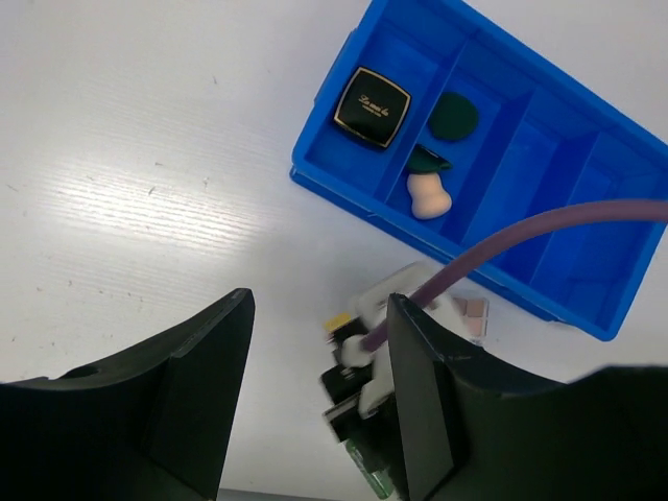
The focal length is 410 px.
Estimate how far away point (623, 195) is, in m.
0.445
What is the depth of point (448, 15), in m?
0.355
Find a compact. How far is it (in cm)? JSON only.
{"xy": [372, 109], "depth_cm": 39.5}
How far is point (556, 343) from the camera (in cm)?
46.8
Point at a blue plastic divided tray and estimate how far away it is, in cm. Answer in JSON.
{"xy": [548, 146], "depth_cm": 45.5}
